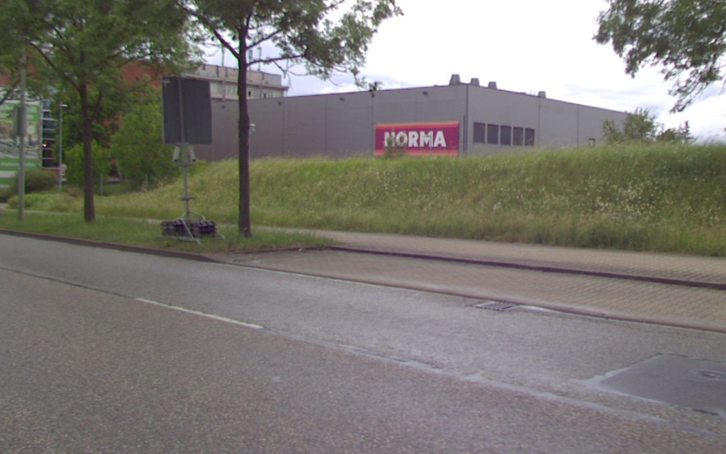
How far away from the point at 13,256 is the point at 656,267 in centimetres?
1453

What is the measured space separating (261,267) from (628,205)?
28.8 ft

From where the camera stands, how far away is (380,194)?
78.9 ft

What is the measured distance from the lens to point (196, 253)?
15.9m

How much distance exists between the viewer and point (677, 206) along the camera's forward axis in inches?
616

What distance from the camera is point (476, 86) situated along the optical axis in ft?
249

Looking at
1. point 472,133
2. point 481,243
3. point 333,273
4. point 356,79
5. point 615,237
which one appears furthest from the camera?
point 472,133

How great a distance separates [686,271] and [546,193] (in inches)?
342

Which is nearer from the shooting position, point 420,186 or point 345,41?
point 345,41

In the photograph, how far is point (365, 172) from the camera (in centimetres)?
2705

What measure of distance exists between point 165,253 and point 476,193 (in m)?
9.45

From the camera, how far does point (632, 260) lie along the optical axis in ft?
40.5

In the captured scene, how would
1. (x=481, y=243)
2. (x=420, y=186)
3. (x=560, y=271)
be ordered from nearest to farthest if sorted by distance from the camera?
(x=560, y=271)
(x=481, y=243)
(x=420, y=186)

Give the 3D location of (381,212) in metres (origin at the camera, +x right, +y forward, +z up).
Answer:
(0.66, 22.52, 0.47)

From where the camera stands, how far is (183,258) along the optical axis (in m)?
15.7

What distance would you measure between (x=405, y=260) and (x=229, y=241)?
15.4 feet

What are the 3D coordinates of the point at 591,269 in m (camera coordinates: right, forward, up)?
(3.94, 11.56, -0.72)

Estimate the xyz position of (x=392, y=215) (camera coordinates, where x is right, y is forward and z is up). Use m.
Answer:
(0.97, 21.86, 0.34)

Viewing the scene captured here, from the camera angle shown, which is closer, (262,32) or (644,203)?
(262,32)

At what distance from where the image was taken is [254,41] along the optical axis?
646 inches

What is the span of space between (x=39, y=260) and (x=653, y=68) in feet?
48.3

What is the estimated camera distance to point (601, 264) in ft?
39.6

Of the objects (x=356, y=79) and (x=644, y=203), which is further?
(x=644, y=203)
